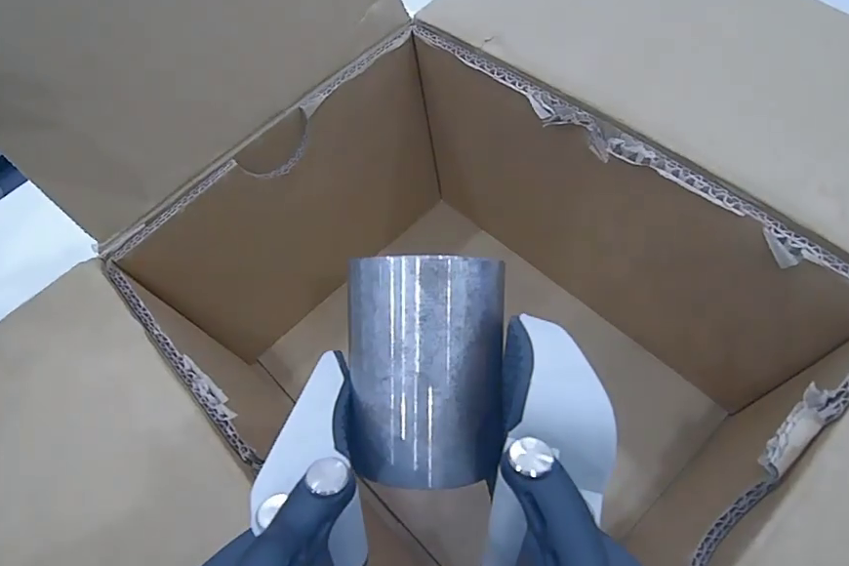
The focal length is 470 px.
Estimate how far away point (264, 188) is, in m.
0.299
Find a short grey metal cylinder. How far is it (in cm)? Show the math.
Location: (424, 318)
Edge pixels: (426, 256), (426, 488)
Span in the image = 488 - 256 = 232 px
Physical span ≈ 5.0 cm
Distance = focal length × physical span / span in the image = 470 × 5.0 / 232 = 10.1 cm
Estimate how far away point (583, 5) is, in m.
0.270
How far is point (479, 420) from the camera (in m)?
0.107
